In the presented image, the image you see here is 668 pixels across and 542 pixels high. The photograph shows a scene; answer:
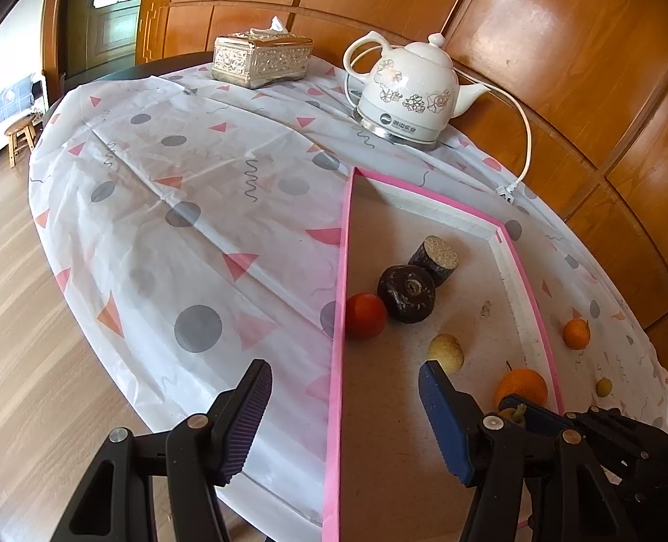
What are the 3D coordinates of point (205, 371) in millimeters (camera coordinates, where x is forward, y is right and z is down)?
(144, -73, 56)

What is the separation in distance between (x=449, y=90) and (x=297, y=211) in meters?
0.311

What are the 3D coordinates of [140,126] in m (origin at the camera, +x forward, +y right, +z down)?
(0.277, -0.251, -0.192)

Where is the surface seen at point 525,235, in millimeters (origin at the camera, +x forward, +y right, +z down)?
(334, 265, -53)

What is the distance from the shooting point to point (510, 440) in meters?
0.058

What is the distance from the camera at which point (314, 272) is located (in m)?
0.206

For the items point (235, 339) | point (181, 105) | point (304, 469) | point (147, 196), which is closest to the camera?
point (304, 469)

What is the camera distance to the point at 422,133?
39.4 centimetres

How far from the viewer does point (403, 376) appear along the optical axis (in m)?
0.171

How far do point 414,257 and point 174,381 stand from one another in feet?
0.638

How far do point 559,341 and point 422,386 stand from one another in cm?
27.1

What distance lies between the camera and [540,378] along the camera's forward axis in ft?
0.512

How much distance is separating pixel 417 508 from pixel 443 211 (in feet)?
0.884

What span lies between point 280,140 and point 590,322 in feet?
1.676

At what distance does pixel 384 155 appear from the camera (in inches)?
13.24

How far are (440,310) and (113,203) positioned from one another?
0.960ft

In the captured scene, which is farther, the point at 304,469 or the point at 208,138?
the point at 208,138

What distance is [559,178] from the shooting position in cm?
39.3

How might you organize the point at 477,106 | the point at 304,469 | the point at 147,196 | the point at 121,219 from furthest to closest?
the point at 477,106 > the point at 147,196 > the point at 121,219 > the point at 304,469

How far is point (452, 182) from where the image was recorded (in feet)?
1.085

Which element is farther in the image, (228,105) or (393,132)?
(393,132)

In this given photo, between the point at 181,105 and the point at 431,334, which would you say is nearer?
the point at 431,334

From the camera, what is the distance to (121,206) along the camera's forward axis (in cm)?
19.1
